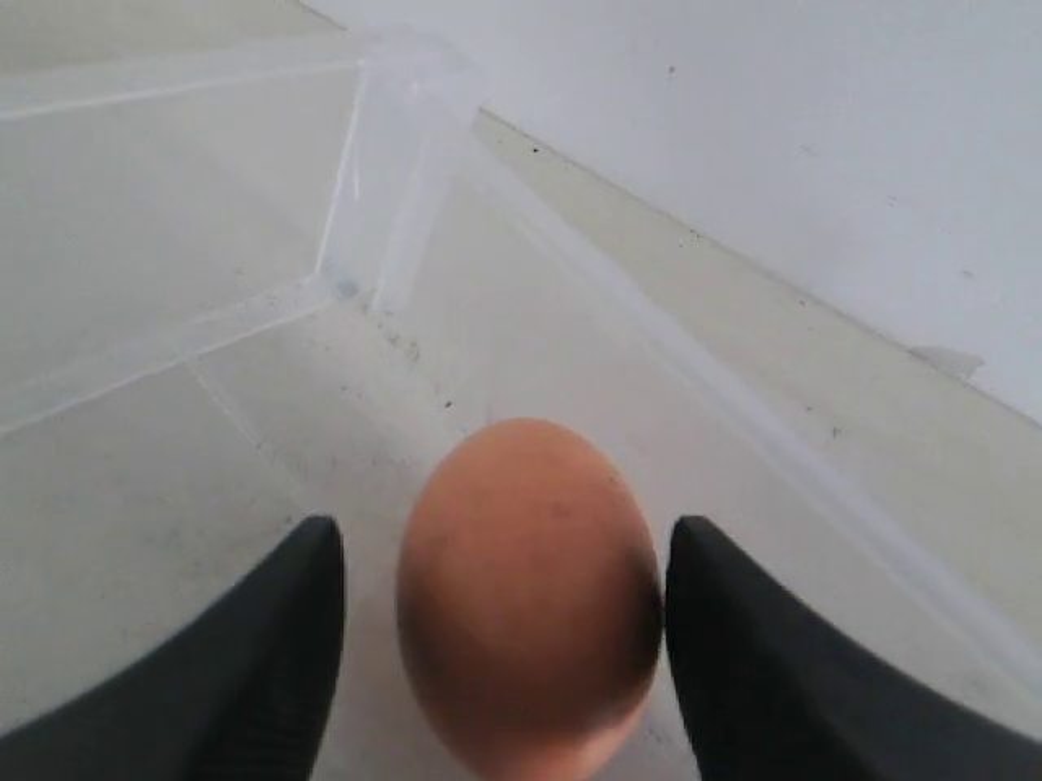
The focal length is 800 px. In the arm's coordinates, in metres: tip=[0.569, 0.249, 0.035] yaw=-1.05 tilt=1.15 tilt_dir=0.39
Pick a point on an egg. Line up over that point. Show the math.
Egg: pixel (529, 619)
Going straight down, the gripper lands at: (515, 569)
Gap right in the image ≈ 0.000 m
Gap up in the image ≈ -0.009 m
Image right, in the arm's axes = (cos(yaw), sin(yaw)) = (cos(-1.05), sin(-1.05)) = (0.498, -0.867)
Image up, in the arm's axes = (-sin(yaw), cos(yaw)) = (0.867, 0.498)
Move = gap right × image right + gap up × image up = 0.000 × (0.498, -0.867) + (-0.009) × (0.867, 0.498) = (-0.008, -0.004) m
Goal = tip + move = (0.569, 0.249) + (-0.008, -0.004) = (0.561, 0.245) m
Distance to move = √((-0.008)² + (-0.004)²) = 0.009 m
Lined up before moving (within 0.02 m)? 0.009 < 0.02, so yes
